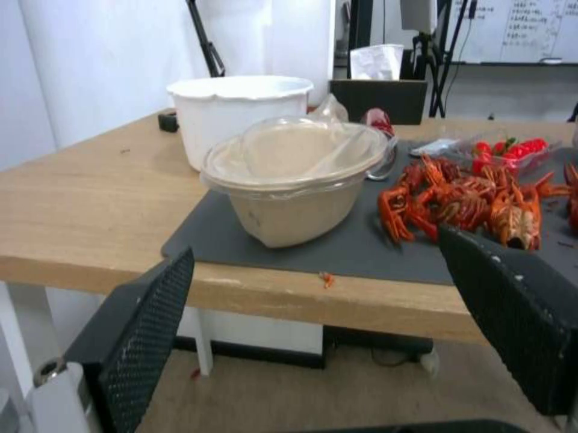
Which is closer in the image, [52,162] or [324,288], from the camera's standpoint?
[324,288]

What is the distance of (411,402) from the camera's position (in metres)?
1.062

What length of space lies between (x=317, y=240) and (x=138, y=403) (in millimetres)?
227

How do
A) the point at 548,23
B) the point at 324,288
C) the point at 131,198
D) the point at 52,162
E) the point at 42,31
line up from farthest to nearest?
the point at 548,23, the point at 42,31, the point at 52,162, the point at 131,198, the point at 324,288

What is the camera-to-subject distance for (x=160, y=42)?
2.760 feet

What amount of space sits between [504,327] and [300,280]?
17.6 centimetres

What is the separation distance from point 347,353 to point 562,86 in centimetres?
281.1

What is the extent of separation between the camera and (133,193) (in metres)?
0.399

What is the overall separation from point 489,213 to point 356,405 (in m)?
0.922

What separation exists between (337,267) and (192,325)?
1.032 metres

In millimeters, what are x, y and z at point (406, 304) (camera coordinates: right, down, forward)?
(91, 50, 225)

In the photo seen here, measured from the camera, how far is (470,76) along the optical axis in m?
2.594

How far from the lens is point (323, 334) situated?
3.769 ft

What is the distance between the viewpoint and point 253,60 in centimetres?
81.7

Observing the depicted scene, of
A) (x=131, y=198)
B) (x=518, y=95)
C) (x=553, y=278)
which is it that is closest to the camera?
(x=553, y=278)

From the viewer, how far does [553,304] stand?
0.069 m

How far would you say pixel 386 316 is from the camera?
0.750 ft

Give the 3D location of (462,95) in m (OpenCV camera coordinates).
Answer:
(1.595, -0.853, 2.664)

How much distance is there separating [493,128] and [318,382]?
86.1 centimetres

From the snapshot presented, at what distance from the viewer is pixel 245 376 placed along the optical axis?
3.783 feet

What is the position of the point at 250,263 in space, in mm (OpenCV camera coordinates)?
(-34, 30, 269)

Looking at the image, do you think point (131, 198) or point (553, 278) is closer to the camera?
point (553, 278)

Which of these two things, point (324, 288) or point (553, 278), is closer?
point (553, 278)
